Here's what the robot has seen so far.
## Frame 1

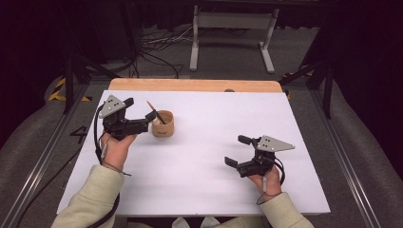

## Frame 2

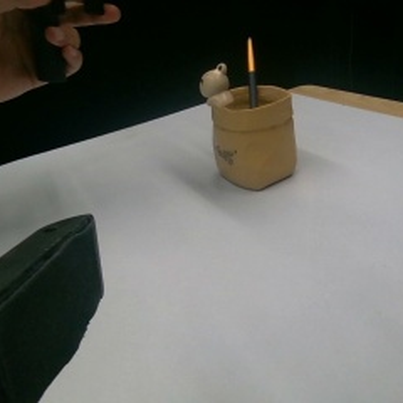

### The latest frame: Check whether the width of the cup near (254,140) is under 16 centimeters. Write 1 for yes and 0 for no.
1

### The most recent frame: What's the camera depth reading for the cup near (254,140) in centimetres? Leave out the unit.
31.4

